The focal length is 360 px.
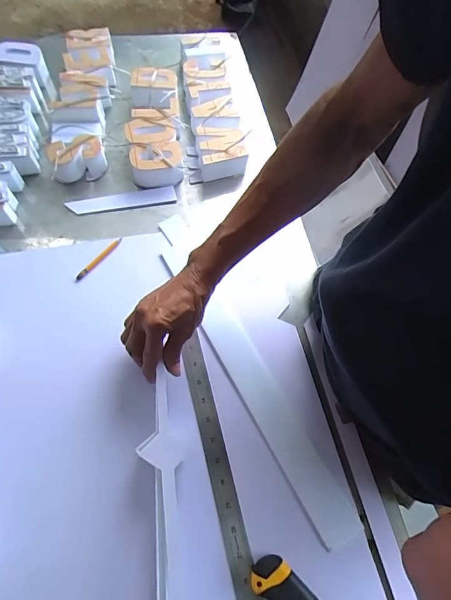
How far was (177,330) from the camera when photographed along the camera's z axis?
427 millimetres

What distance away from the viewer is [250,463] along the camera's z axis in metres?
0.458

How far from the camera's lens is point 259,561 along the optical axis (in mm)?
406

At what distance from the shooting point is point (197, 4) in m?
2.130

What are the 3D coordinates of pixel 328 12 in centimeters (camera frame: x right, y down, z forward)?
(42.8, -119.4, 148.1)

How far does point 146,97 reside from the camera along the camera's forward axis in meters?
0.664

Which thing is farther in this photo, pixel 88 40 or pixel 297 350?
pixel 88 40

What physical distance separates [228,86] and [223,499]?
689 mm

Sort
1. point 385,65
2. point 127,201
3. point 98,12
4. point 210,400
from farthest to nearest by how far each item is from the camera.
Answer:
1. point 98,12
2. point 127,201
3. point 210,400
4. point 385,65

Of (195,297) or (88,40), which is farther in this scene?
(88,40)

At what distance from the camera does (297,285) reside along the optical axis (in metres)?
0.667

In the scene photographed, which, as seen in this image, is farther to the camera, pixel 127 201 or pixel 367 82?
pixel 127 201

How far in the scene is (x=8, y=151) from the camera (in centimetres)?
56.2

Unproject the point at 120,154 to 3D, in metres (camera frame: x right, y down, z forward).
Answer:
(-0.190, -0.262, 0.646)

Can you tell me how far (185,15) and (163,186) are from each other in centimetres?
218.6

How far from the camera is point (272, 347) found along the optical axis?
1.759 ft

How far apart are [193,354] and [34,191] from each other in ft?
1.277

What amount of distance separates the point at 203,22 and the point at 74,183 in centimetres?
223.3

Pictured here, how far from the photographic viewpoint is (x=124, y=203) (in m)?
0.592

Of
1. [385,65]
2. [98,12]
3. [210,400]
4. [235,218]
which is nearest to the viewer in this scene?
[385,65]

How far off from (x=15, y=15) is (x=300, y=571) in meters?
2.560

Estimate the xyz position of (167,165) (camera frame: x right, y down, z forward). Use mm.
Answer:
(-95, -219, 583)

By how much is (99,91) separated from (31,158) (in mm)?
173
